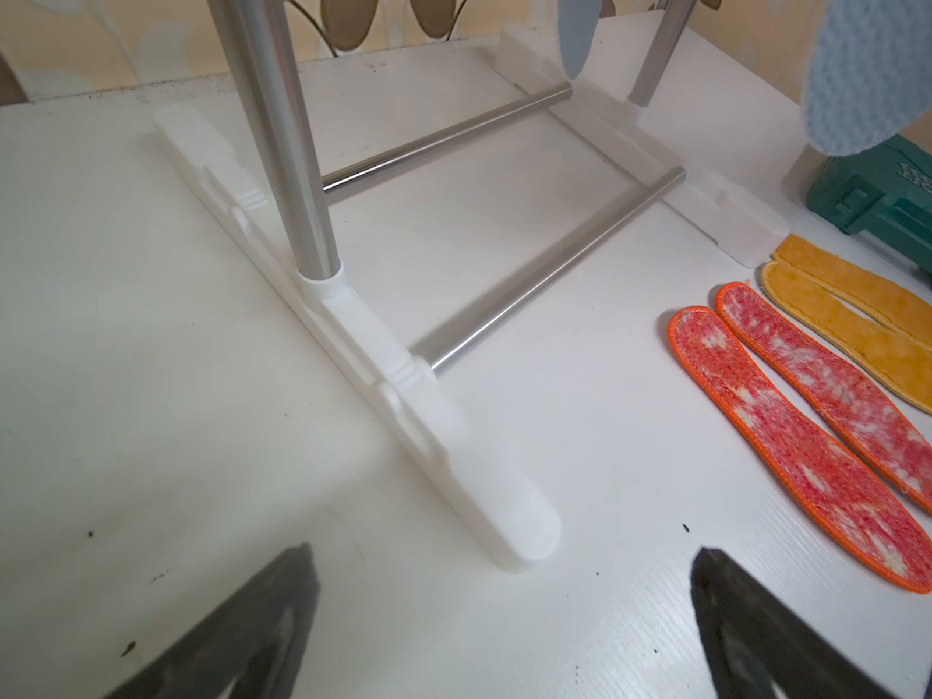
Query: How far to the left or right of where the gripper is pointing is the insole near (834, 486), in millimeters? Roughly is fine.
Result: right: 243 mm
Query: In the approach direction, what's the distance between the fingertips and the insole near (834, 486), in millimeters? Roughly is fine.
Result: about 150 mm
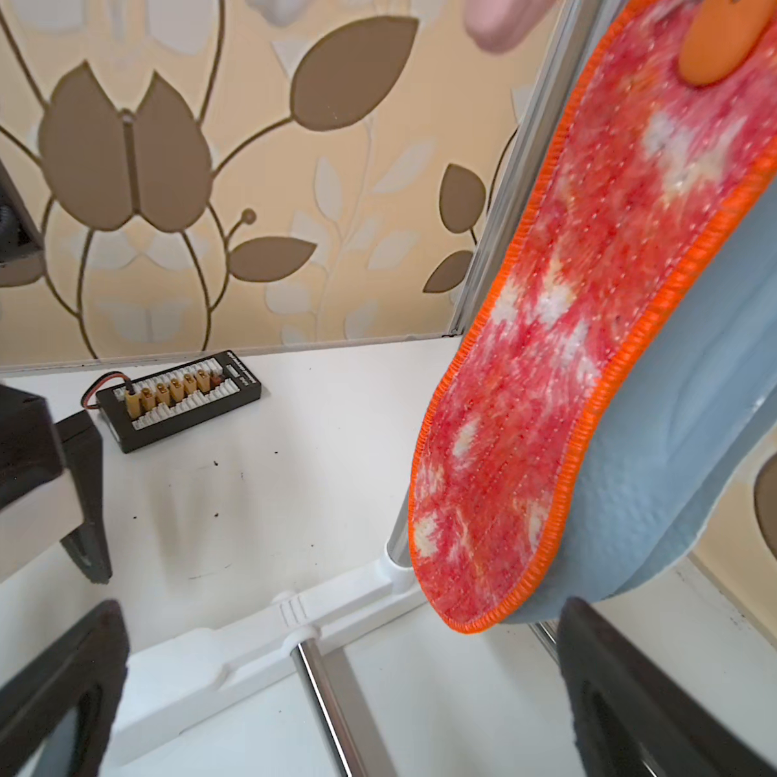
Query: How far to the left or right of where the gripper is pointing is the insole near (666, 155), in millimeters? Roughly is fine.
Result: right: 86 mm
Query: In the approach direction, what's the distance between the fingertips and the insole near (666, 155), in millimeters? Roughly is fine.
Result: about 66 mm
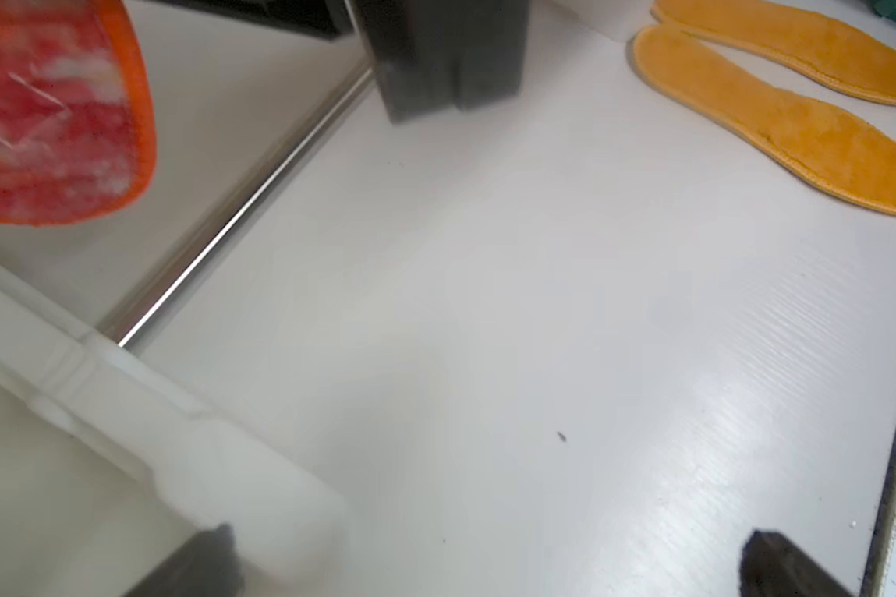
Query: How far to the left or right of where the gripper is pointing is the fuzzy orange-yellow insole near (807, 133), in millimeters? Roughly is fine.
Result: right: 221 mm
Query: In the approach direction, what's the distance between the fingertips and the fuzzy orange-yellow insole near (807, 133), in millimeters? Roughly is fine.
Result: about 300 mm
